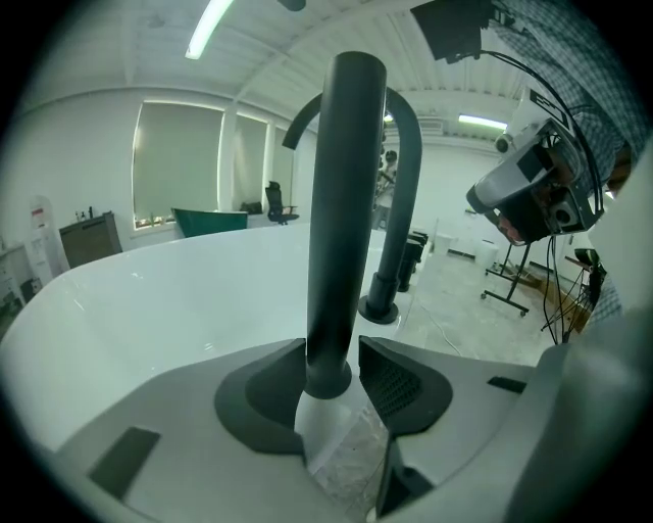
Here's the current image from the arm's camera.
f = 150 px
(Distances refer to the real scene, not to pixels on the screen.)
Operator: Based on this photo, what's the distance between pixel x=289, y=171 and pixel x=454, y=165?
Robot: 416 cm
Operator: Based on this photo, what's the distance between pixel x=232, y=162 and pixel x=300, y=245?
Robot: 316 cm
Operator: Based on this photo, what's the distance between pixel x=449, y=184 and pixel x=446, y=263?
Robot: 207 cm
